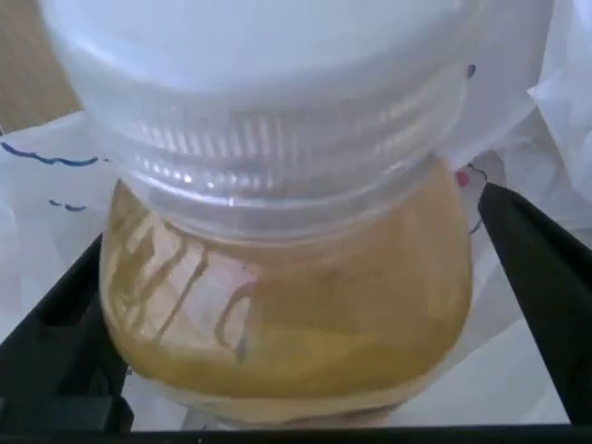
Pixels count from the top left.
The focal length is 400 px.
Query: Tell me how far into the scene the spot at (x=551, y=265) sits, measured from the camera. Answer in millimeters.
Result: roughly 87 millimeters
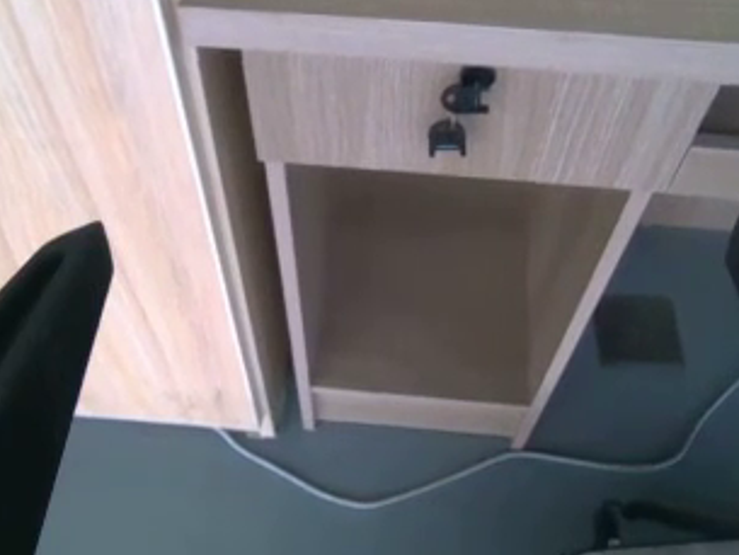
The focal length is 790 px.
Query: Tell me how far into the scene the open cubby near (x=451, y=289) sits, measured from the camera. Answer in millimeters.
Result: roughly 1039 millimeters
